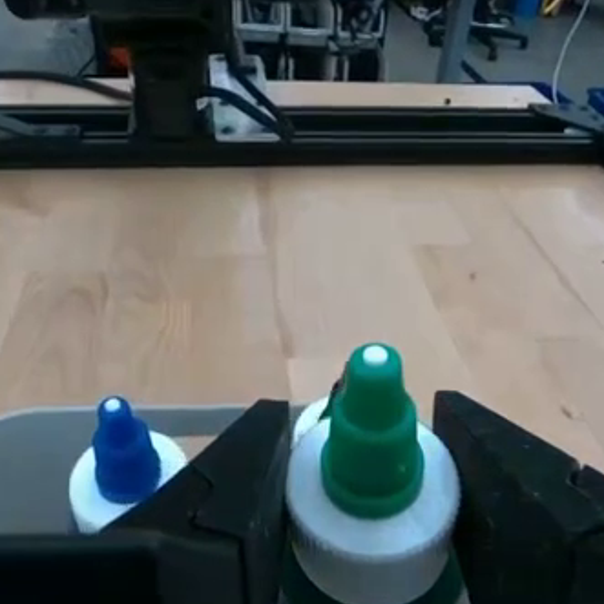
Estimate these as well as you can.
In the real world, how wide is the green-tipped bottle at (373, 458), in centimeters? -> 1.1
dist the blue-tipped at (123, 444) to the green-tipped bottle at (373, 458), in centimeters? -> 6.5
What's the depth of the green-tipped bottle at (373, 458) in this frame, in centimeters? -> 7.8
What's the distance from my viewpoint to the blue-tipped at (123, 444), in centimeters? -> 12.3
